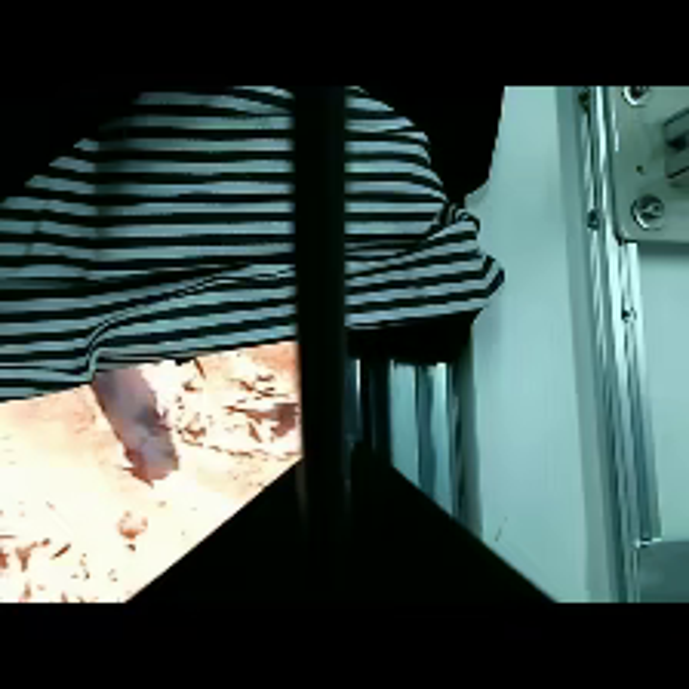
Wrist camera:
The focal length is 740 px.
<question>Depth ordering question: pixel 235,232 in front of pixel 592,210 relative to the camera?</question>
<answer>Yes.</answer>
<question>Compared with pixel 582,158, is pixel 373,296 closer to the camera?</question>
<answer>Yes.</answer>
<question>Report the depth value at pixel 610,259. Tell me briefly.</question>
<answer>About 383 mm from the camera.</answer>
<question>does pixel 87,226 exceed 100 mm in distance from the camera</question>
<answer>Yes.</answer>
